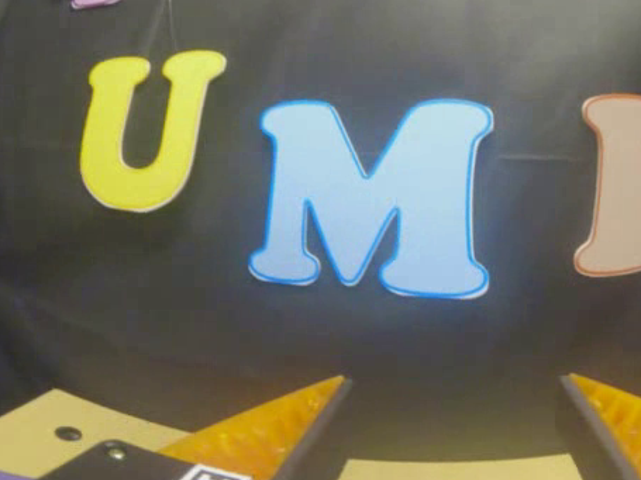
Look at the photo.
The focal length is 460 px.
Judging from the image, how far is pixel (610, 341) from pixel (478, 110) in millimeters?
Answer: 470 millimetres.
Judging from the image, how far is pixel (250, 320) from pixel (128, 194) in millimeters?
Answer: 327 millimetres.
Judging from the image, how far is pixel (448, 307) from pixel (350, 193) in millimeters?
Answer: 239 millimetres.
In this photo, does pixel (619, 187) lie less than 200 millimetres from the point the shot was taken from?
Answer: No.
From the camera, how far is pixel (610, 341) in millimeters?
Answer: 594 millimetres.
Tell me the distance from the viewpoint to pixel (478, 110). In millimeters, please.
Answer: 611 millimetres.
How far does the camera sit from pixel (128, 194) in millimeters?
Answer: 773 millimetres.
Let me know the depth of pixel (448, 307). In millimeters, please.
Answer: 642 millimetres.
